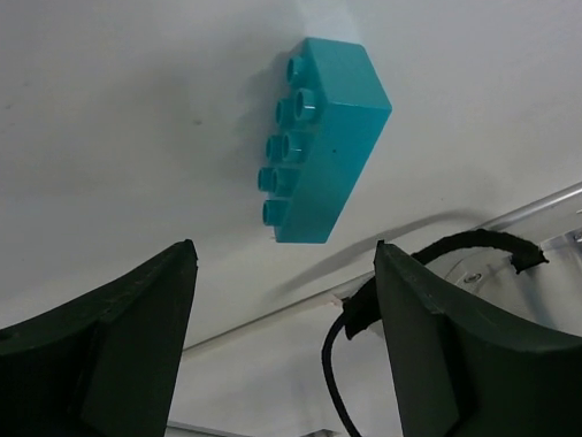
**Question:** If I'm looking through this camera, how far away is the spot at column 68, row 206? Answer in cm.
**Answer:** About 17.4 cm.

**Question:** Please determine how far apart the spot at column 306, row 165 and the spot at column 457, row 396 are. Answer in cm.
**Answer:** roughly 7.7 cm

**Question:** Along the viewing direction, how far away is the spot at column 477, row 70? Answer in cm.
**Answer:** About 15.0 cm from the camera.

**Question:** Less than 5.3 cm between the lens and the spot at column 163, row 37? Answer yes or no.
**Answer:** No

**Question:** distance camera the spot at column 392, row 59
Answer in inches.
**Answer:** Roughly 5.6 in.

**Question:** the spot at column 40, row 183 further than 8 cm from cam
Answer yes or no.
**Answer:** Yes

